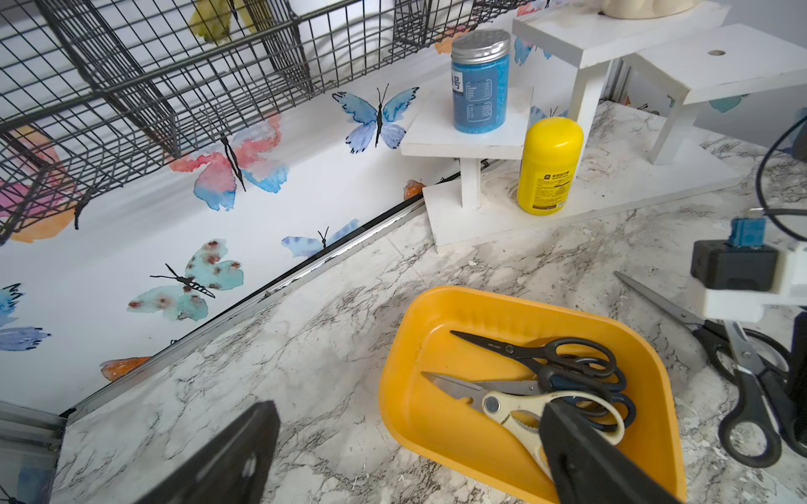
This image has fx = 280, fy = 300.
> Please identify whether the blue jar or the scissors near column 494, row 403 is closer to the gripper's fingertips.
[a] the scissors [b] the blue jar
[a]
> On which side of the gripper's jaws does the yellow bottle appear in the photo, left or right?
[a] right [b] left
[a]
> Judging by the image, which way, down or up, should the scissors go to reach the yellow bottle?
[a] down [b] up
[b]
